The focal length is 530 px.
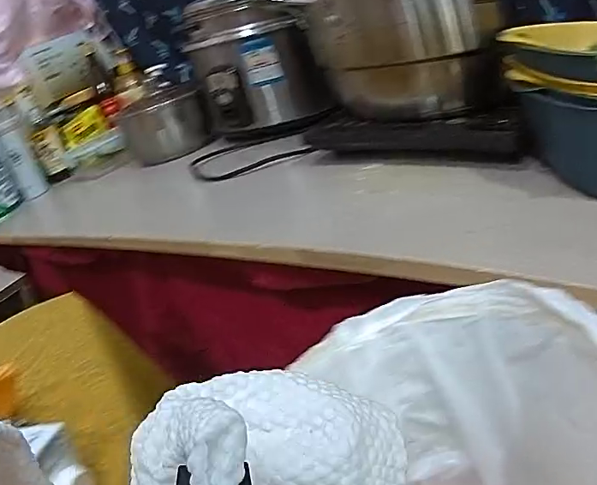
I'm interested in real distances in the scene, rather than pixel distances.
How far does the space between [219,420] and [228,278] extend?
603 millimetres

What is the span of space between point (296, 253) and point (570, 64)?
296mm

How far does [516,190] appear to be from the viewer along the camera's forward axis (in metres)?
0.49

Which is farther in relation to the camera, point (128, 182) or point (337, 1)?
point (128, 182)

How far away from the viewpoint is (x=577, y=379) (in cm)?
31.0

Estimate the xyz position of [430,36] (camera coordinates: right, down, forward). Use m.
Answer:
(0.148, -0.229, 0.541)

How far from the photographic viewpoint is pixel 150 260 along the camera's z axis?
78.6 centimetres

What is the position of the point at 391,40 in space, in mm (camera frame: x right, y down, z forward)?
(107, -225, 555)

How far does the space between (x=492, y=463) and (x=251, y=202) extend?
1.258 ft

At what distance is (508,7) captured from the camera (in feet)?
1.81

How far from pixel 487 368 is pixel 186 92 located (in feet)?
2.47

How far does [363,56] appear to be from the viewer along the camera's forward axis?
0.58 metres

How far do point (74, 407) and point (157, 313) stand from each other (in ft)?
1.45

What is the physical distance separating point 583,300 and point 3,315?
0.85 metres

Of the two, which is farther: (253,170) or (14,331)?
(253,170)

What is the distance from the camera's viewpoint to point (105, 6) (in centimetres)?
128.4

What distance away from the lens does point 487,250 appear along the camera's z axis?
39.7 centimetres

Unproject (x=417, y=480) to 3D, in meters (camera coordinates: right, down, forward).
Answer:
(0.104, 0.190, 0.402)

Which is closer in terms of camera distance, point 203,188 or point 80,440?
point 80,440

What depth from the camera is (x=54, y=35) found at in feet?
4.09

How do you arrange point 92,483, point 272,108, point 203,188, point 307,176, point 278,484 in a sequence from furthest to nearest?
point 272,108, point 203,188, point 307,176, point 92,483, point 278,484

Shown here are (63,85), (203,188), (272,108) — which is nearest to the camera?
(203,188)

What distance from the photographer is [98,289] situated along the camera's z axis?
88.0 cm
